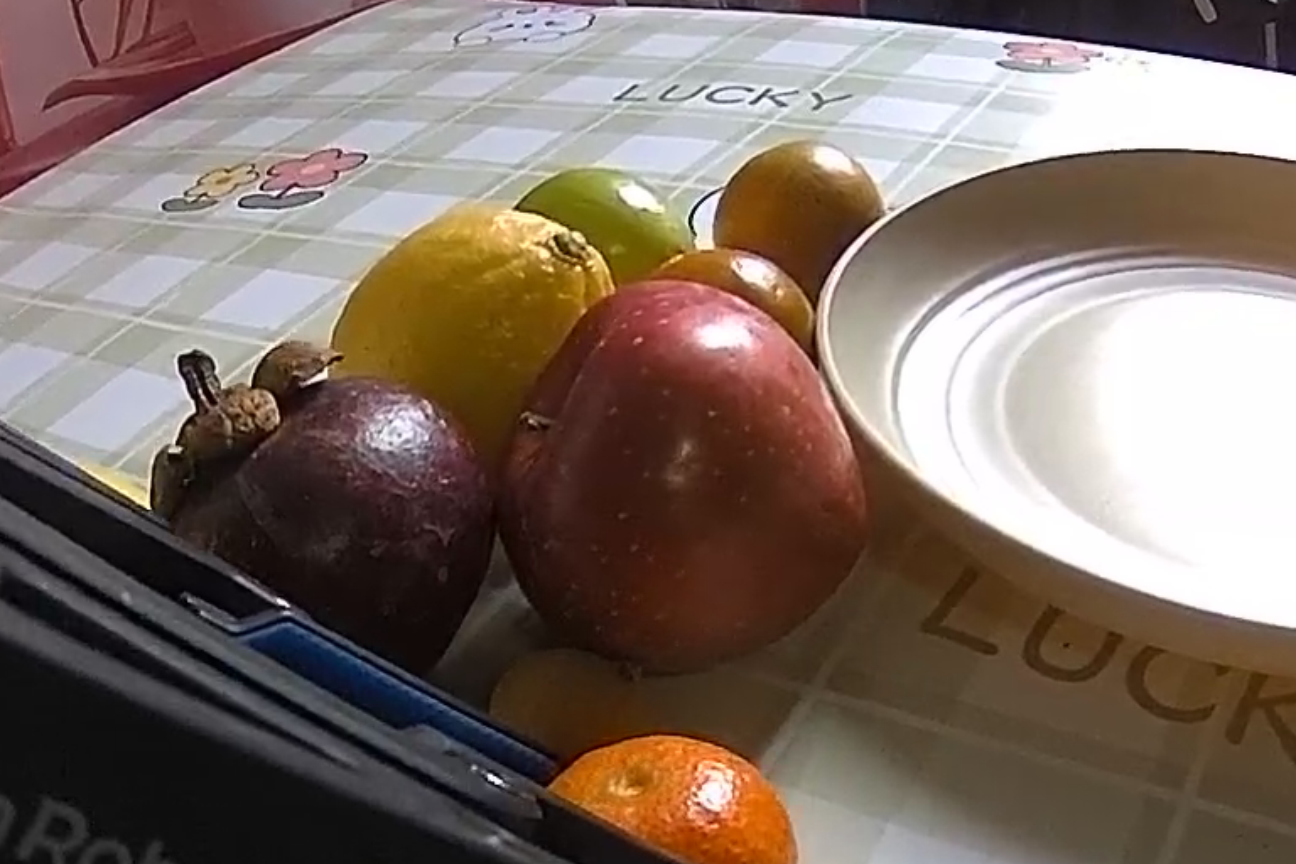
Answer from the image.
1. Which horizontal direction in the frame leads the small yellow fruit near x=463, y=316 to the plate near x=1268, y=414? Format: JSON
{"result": "right"}
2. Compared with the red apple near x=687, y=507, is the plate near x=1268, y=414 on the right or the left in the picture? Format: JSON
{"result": "right"}
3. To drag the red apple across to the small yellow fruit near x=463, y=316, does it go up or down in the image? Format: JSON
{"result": "up"}
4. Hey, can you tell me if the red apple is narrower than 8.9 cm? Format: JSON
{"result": true}
